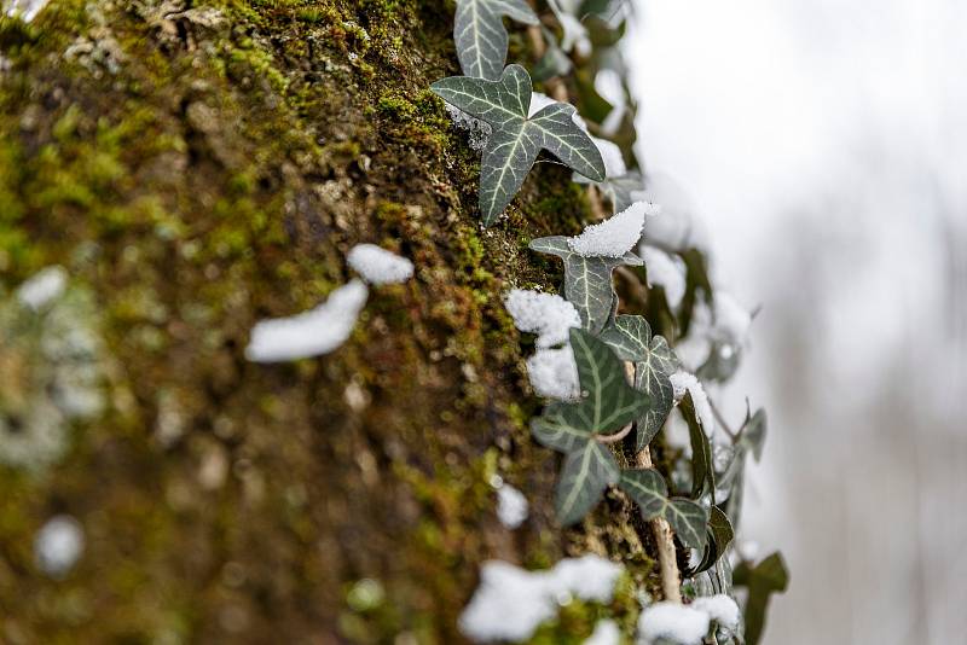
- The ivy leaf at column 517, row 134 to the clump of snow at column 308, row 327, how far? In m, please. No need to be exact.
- About 0.10 m.
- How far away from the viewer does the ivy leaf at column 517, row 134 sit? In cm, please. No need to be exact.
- About 26 cm.
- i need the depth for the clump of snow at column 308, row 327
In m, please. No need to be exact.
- About 0.20 m.
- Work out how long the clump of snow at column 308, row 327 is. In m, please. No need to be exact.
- About 0.03 m.
